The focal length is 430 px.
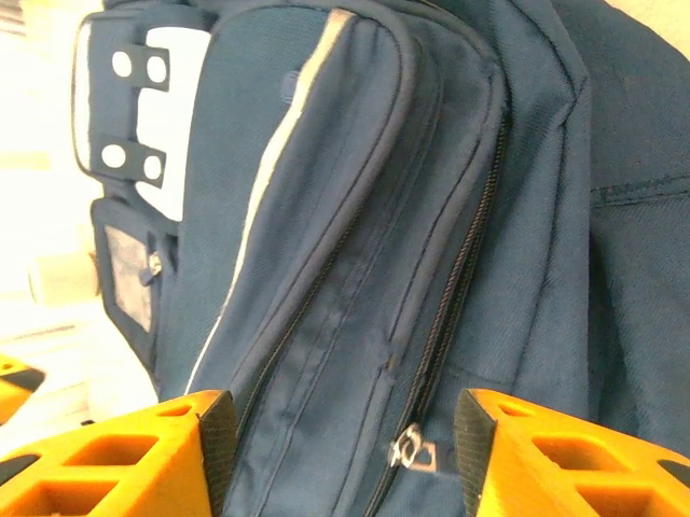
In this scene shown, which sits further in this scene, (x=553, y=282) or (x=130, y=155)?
(x=130, y=155)

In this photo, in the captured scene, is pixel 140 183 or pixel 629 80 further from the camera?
pixel 140 183

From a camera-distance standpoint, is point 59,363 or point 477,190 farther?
point 59,363

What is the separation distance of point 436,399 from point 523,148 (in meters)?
0.099

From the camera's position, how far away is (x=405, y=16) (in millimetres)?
154

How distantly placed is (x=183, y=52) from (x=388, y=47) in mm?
143

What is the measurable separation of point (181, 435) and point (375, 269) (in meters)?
0.096

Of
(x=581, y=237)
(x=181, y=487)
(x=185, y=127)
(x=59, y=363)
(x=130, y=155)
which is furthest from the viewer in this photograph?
(x=59, y=363)

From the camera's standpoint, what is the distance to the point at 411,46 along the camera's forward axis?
0.464 feet

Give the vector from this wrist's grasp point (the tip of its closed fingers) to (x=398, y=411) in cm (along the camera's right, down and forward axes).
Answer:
(2.1, 2.6, 6.7)

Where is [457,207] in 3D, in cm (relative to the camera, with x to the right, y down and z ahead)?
(4.0, -1.7, 14.7)

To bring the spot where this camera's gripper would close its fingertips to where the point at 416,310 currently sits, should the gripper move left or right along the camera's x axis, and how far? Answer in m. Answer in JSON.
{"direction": "right", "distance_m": 0.026}

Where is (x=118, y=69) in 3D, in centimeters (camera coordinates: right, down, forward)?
(-15.3, -12.7, 28.7)

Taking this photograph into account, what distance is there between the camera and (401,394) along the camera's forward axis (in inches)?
6.29

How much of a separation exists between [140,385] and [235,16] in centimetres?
49.9

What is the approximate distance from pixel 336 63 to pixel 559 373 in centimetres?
13.5

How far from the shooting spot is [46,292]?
55.3 cm

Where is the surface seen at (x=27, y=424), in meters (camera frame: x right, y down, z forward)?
(-0.528, 0.283, 0.706)

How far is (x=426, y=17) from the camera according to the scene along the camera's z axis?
0.509 feet

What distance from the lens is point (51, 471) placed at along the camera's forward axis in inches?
2.38

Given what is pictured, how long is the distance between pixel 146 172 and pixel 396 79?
0.197m

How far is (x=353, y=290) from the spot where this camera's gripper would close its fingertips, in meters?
0.066

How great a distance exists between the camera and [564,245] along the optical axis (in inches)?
5.63

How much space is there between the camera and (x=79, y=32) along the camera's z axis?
1.087 feet

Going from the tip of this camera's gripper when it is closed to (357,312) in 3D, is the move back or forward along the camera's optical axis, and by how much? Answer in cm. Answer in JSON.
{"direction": "forward", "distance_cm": 6.3}

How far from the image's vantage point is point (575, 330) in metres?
0.143

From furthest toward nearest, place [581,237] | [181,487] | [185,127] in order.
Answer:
[185,127]
[581,237]
[181,487]
